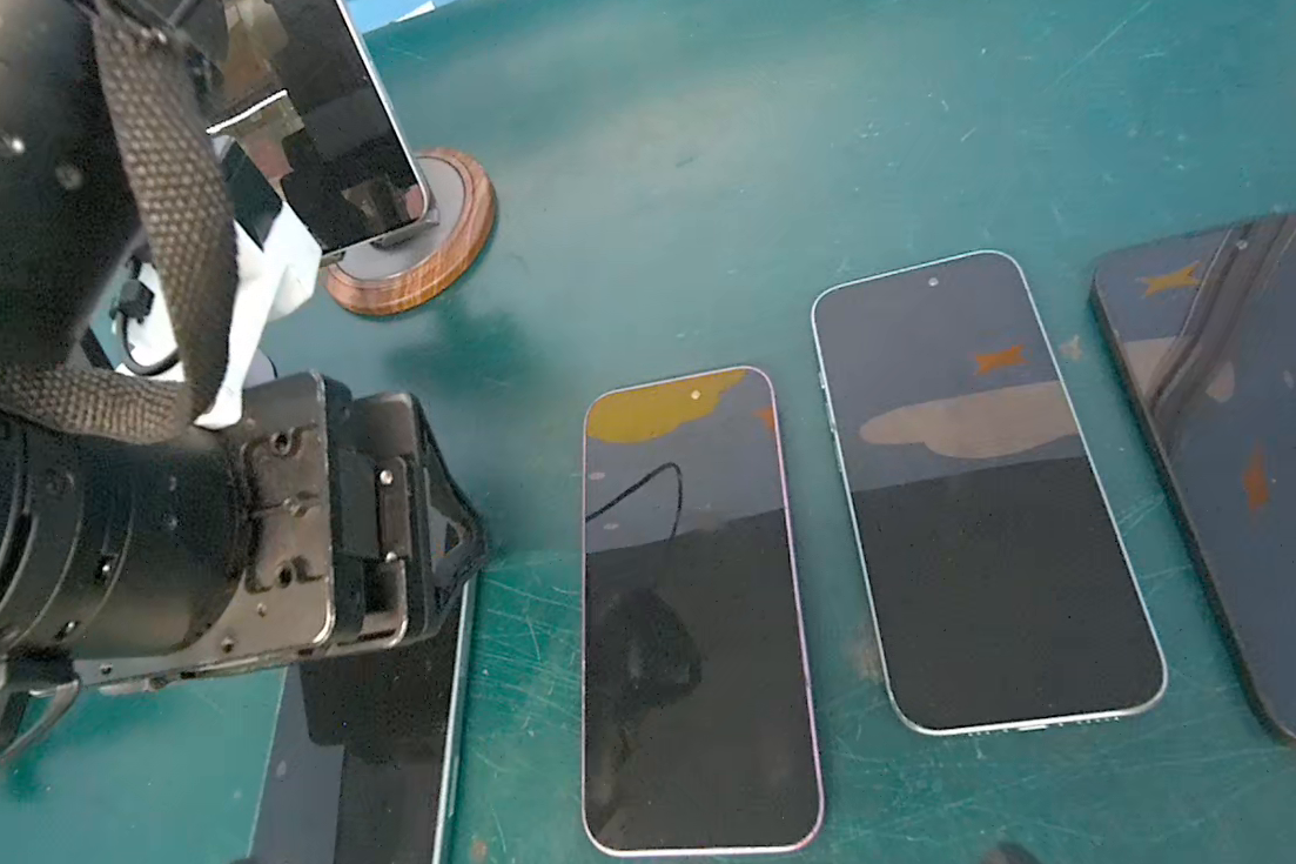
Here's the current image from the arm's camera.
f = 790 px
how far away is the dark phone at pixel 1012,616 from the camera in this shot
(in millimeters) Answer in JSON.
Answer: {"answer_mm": 227}
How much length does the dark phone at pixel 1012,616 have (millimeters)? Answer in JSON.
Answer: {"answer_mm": 148}
